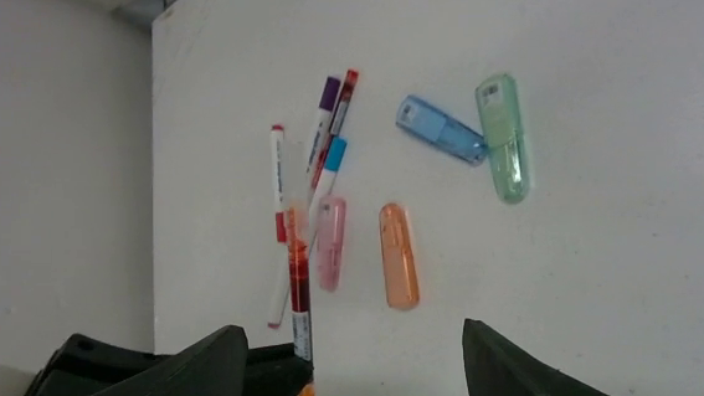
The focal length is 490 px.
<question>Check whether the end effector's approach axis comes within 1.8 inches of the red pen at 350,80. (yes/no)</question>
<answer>no</answer>
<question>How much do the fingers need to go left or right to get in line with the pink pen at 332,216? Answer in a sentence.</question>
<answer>Taken left-right from the claw, the pink pen at 332,216 is located 1.1 inches left.</answer>
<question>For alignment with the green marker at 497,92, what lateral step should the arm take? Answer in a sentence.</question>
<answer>Relative to the jaws, the side-to-side position of the green marker is 3.5 inches right.</answer>
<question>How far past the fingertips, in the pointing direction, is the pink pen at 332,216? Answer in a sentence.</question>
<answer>The approach-axis offset between the TCP and the pink pen at 332,216 is 9.4 inches.</answer>
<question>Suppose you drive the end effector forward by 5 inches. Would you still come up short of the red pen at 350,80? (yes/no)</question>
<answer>yes</answer>
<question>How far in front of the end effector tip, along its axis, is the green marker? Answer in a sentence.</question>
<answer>Moving straight along its axis, the tool tip reaches the level of the green marker after 8.6 inches.</answer>
